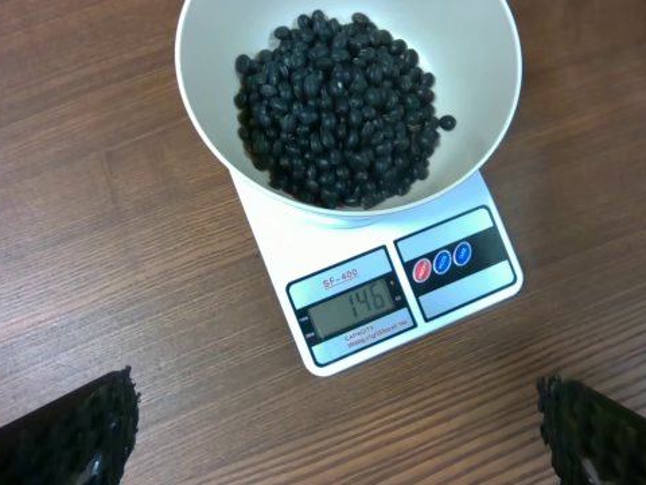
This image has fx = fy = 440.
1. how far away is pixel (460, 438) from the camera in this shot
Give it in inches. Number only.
10.8
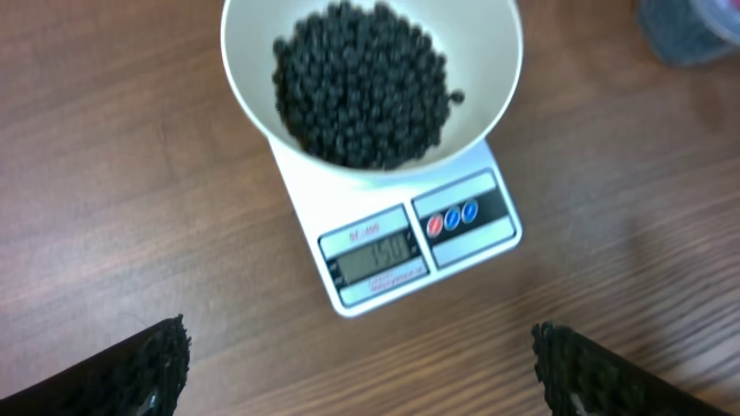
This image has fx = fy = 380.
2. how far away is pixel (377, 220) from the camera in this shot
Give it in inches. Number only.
10.7
